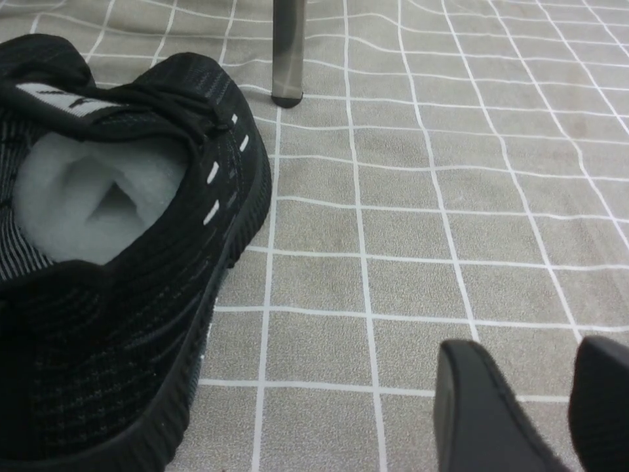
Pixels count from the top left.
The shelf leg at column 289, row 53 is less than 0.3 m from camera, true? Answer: no
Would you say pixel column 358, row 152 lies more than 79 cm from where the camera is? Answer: no
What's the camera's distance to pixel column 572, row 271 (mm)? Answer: Roughly 312 mm.
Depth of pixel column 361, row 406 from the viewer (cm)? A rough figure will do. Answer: 25 cm.
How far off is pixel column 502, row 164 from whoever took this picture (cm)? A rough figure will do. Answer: That's 38 cm.
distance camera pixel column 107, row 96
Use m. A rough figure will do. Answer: 0.26 m or so.
